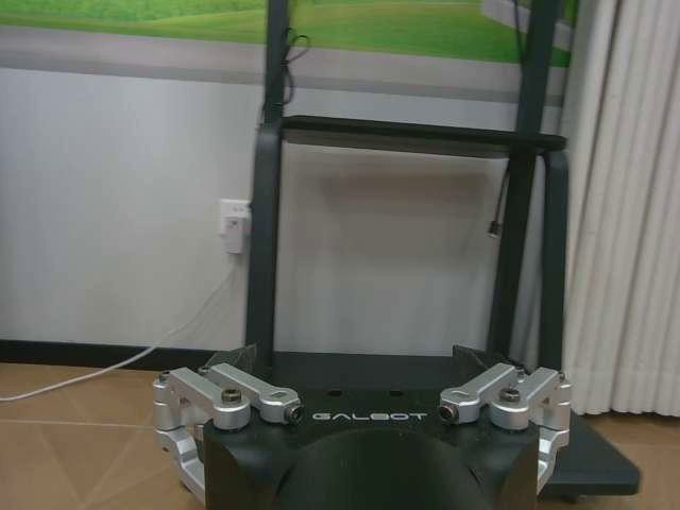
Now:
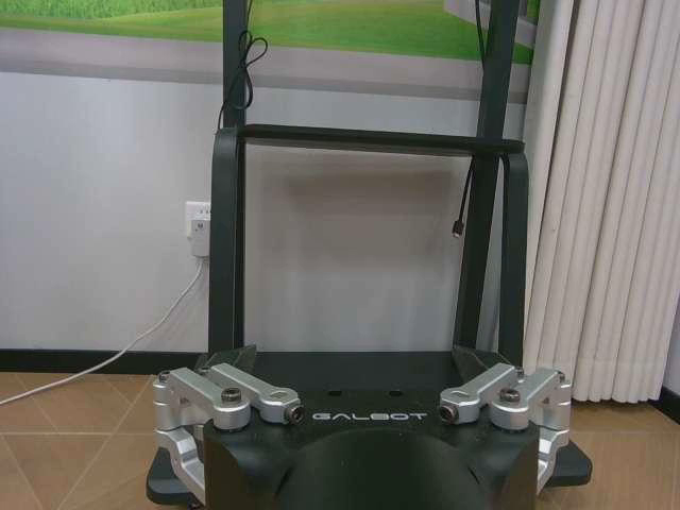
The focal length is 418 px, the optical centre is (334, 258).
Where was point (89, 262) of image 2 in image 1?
[124, 257]
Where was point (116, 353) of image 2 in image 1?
[145, 349]
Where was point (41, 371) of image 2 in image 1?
[73, 365]
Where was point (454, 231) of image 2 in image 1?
[489, 231]
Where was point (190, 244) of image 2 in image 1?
[223, 242]
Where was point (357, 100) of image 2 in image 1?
[393, 101]
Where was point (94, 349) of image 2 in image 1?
[123, 344]
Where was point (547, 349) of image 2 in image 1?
[586, 355]
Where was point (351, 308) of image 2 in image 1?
[381, 310]
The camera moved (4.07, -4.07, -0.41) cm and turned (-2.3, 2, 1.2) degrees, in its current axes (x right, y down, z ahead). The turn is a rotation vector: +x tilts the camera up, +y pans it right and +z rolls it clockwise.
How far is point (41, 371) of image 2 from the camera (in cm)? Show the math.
Same point in image 1: (73, 365)
Lens distortion: small
Without the rotation = (73, 365) rotated by (2.3, -2, -1.2) degrees = (57, 355)
Shift in x = 57 - 41 = 16 px
Pixels from centre = 57 - 334 = -277 px
Depth = (focal length · move right - pixels from centre · move ahead) / shift = (418 · 4.07 - (-277) · (-0.41)) / 16 = (1701.26 - 113.57) / 16 = 1587.69 / 16 = 99.2 cm
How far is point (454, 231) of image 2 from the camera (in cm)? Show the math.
Same point in image 1: (489, 231)
Lens distortion: small
Without the rotation = (489, 231) rotated by (2.3, -2, -1.2) degrees = (472, 211)
Shift in y = 211 - 231 = -20 px
Pixels from centre = 211 - 258 = -47 px
Depth = (focal length · move down - pixels from centre · move ahead) / shift = (418 · (-4.07) - (-47) · (-0.41)) / (-20) = (-1701.26 - 19.27) / (-20) = -1720.53 / (-20) = 86.0 cm
